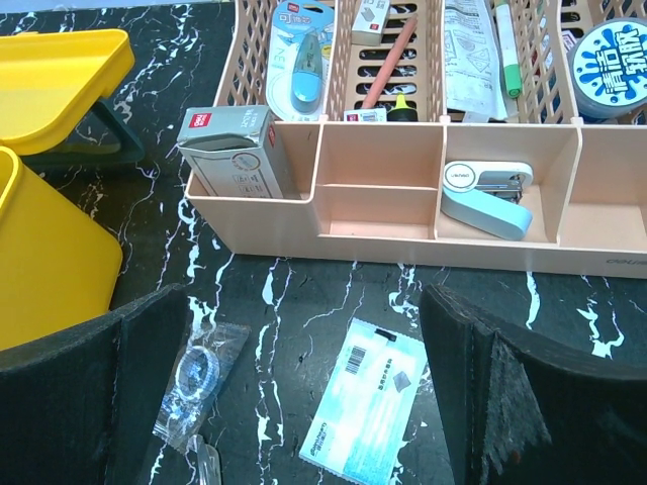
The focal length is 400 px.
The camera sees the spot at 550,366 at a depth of 0.069m.
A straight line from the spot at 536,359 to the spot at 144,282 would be 0.319m long.
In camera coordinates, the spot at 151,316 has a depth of 0.115m.
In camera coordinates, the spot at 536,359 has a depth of 0.075m.
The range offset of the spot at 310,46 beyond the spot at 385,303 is 0.076m.
